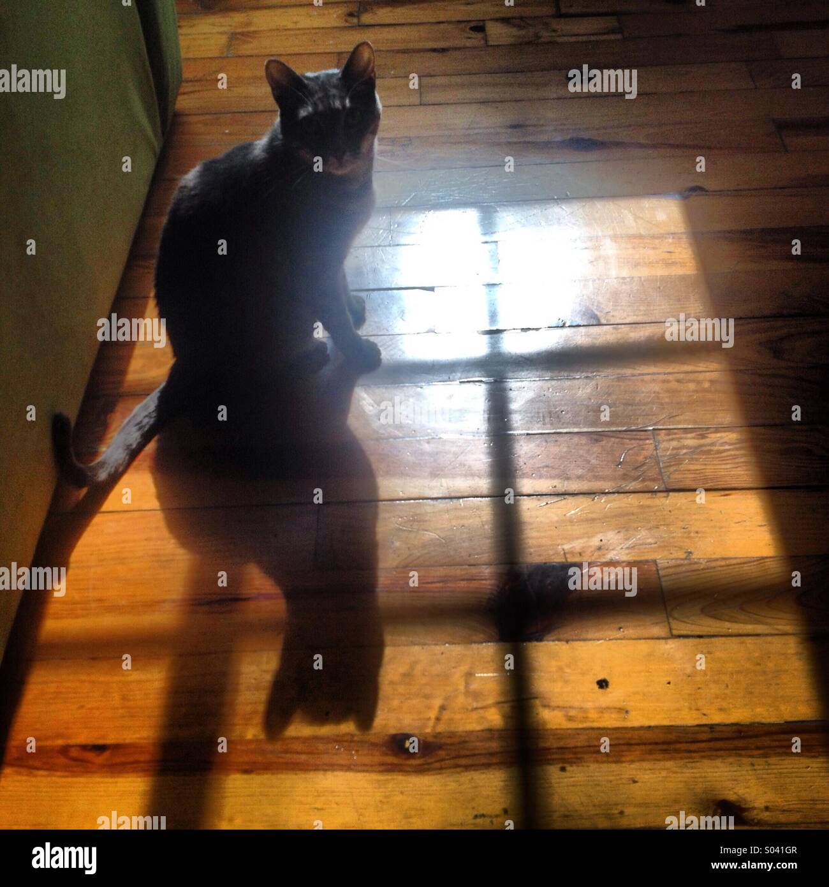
Prompt: Before I pick it up, is the black cat seen at column 261, row 256 wider than 40 cm?
a. Yes b. No
Response: b

Prompt: Compute the depth of the black cat seen at column 261, row 256 in camera coordinates.
a. 61.2 cm b. 35.9 cm c. 178.1 cm d. 104.4 cm
Response: d

Prompt: Length of the black cat seen at column 261, row 256?
a. 75.8 cm b. 110.5 cm c. 52.0 cm d. 35.7 cm
Response: c

